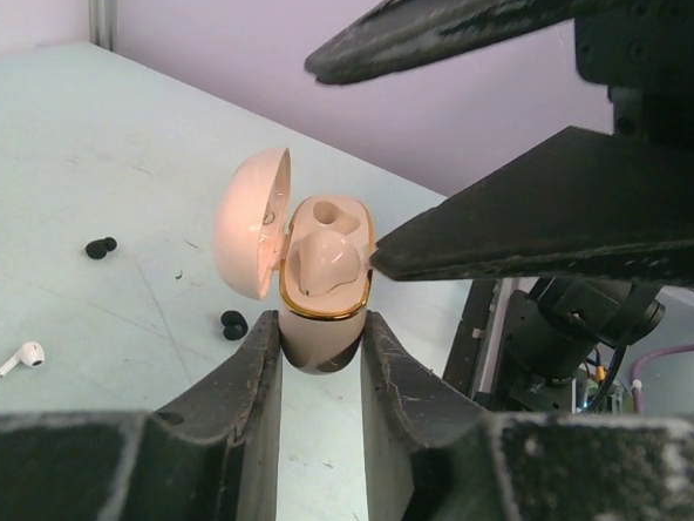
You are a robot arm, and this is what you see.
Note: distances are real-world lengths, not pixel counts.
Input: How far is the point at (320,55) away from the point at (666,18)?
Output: 3.2 in.
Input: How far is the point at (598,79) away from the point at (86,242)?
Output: 17.4 in.
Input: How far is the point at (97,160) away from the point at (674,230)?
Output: 22.9 in.
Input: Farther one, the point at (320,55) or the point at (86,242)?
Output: The point at (86,242).
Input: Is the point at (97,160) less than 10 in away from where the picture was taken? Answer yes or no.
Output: No.
